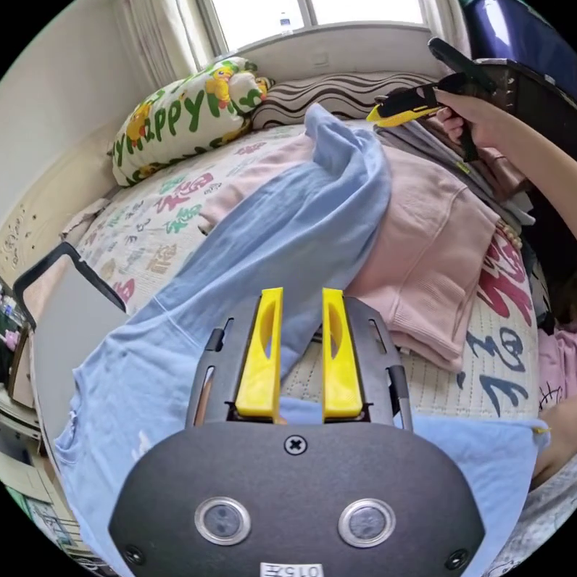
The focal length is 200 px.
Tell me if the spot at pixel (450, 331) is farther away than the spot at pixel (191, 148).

No.

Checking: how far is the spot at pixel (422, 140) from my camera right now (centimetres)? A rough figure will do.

26 cm.

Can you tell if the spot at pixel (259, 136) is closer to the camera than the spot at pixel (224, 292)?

No.

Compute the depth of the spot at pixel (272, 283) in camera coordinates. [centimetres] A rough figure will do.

The spot at pixel (272, 283) sits about 19 cm away.

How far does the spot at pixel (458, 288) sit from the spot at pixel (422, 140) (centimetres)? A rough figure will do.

I'd say 30 cm.

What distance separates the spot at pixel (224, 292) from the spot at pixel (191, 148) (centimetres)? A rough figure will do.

That's roughly 100 cm.

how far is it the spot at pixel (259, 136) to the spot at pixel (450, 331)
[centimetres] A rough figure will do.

Estimated: 94 cm.

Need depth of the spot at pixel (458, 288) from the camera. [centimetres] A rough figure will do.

About 16 cm.

